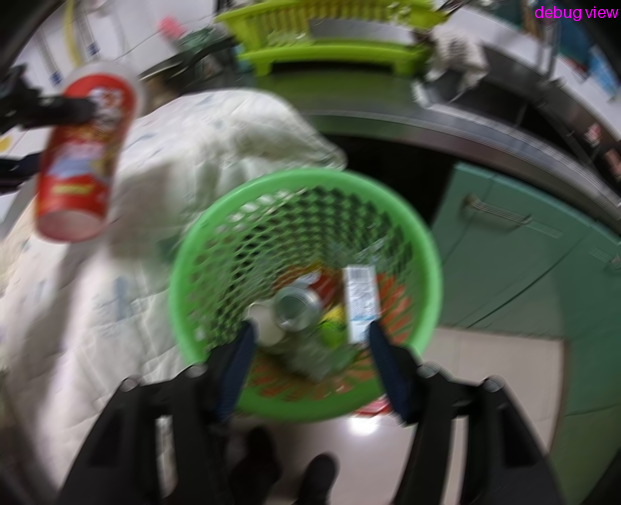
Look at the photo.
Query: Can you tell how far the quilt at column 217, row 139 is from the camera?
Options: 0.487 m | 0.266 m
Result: 0.266 m
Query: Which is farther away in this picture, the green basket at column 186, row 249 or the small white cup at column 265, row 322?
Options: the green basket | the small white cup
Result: the small white cup
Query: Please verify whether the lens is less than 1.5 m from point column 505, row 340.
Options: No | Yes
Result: Yes
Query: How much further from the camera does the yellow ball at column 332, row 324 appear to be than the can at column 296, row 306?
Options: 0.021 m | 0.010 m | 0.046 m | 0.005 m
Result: 0.046 m
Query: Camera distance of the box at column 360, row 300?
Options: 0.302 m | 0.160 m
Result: 0.302 m
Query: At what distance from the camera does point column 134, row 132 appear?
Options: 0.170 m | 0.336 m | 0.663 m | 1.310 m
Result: 0.336 m
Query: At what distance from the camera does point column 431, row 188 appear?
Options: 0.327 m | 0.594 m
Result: 0.327 m
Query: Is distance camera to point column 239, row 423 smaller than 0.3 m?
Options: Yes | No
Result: No
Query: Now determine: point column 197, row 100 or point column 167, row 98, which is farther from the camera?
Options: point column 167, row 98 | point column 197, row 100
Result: point column 167, row 98
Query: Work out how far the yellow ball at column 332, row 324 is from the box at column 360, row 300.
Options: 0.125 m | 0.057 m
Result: 0.057 m
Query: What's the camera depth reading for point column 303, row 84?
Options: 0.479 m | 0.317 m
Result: 0.317 m
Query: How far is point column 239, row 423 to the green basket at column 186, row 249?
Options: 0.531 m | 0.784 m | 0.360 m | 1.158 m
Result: 0.784 m
